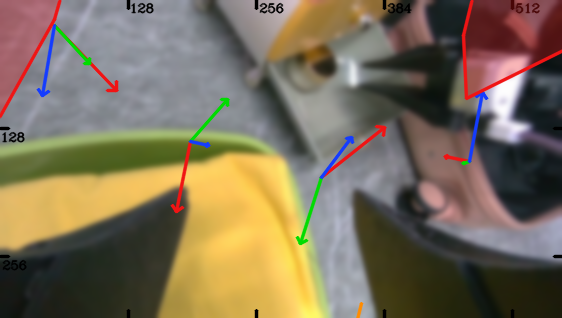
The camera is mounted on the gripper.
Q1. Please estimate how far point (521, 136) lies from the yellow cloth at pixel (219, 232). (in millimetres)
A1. 249 millimetres

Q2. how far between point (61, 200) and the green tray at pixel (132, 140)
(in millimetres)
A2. 65 millimetres

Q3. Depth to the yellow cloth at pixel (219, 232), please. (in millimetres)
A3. 243 millimetres

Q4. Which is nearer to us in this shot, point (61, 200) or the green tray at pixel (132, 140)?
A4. point (61, 200)

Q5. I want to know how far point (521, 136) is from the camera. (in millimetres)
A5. 214 millimetres

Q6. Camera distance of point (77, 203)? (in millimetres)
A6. 195 millimetres

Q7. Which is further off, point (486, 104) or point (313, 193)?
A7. point (313, 193)

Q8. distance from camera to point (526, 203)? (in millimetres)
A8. 515 millimetres

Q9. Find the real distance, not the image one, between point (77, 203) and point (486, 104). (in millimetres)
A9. 307 millimetres

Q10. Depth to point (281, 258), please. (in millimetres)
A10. 252 millimetres

